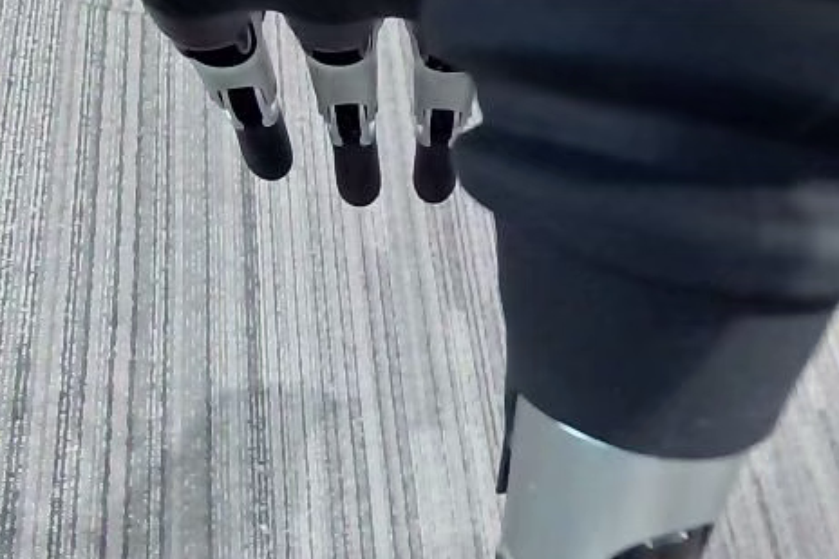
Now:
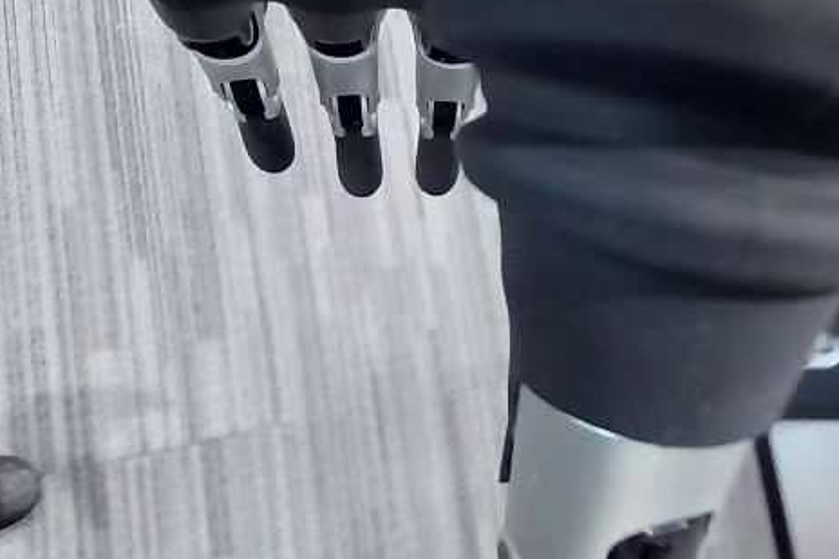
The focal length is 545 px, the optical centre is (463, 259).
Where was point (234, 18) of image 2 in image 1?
on the gripper
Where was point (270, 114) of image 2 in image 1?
on the gripper
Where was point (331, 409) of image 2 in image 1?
[751, 538]
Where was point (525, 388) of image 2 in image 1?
on the gripper
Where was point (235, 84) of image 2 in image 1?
on the gripper
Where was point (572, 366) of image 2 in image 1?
on the gripper
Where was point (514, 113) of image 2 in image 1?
on the gripper
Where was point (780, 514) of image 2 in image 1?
out of view
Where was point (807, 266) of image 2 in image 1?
on the gripper
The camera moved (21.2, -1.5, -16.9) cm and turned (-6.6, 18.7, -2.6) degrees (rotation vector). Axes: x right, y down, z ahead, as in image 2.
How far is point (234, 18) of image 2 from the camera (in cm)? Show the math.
Match in image 1: it moves with the camera, so can't triangulate
Estimated depth ≈ 10.1 cm
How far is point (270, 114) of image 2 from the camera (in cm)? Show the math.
Match in image 1: it moves with the camera, so can't triangulate
Estimated depth ≈ 15.6 cm
